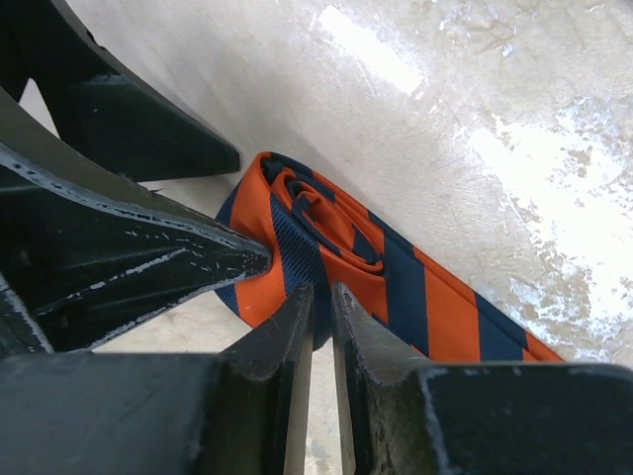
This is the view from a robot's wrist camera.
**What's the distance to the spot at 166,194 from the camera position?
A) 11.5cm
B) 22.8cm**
B

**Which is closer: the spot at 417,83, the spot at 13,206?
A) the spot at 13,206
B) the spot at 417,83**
A

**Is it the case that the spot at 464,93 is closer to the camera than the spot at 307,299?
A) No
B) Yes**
A

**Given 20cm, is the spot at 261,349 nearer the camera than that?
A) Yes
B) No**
A

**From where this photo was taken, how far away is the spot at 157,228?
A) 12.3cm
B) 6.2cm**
A

